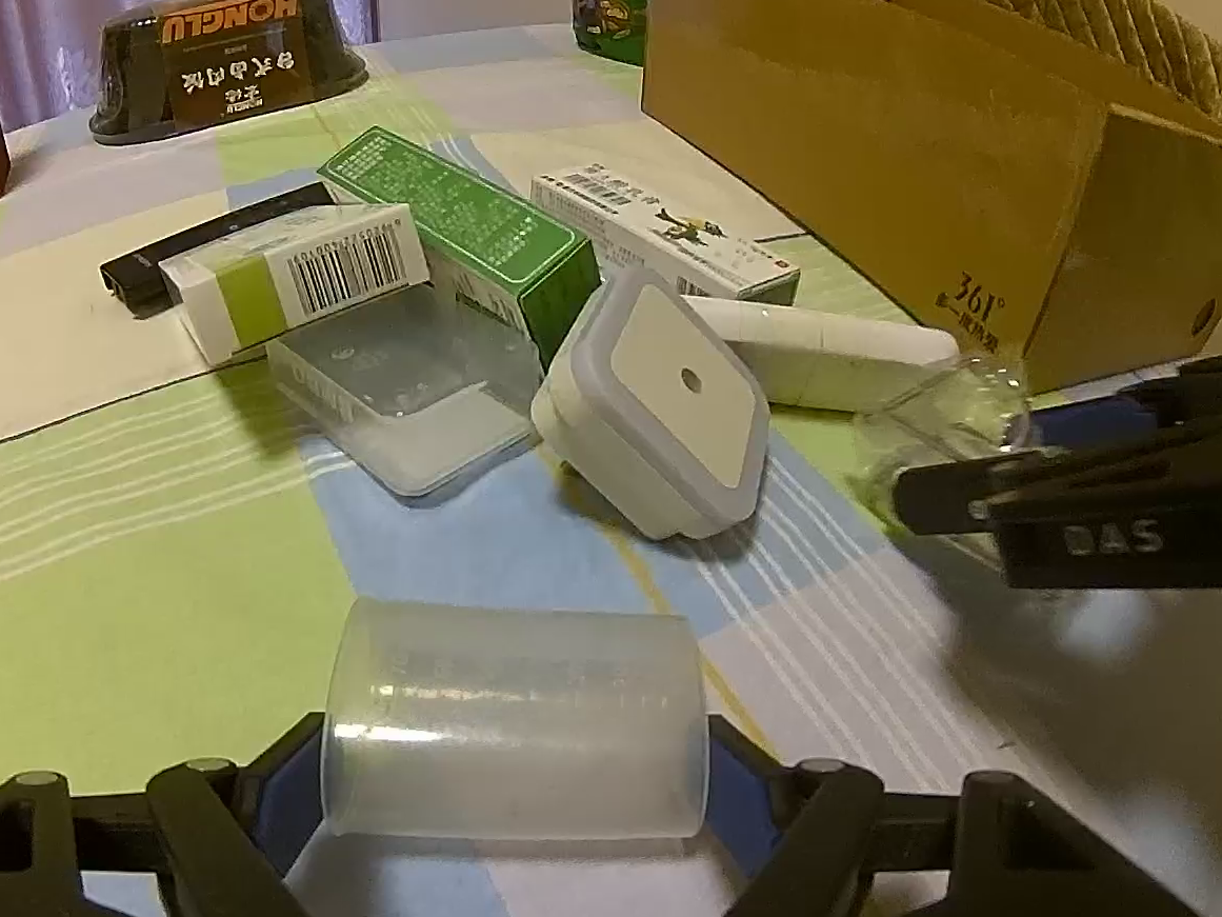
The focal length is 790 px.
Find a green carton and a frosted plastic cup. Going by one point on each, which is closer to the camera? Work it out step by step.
Green carton: pixel (497, 252), depth: about 22.1 cm
Frosted plastic cup: pixel (468, 722), depth: about 13.7 cm
Depths: 13.7 < 22.1
Closer: frosted plastic cup
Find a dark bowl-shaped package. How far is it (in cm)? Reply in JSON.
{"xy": [205, 57], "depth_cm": 42.8}
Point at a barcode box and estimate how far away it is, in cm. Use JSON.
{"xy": [275, 276], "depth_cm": 20.3}
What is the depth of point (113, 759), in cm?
16.7
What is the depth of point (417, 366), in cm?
23.2
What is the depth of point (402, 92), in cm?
49.1
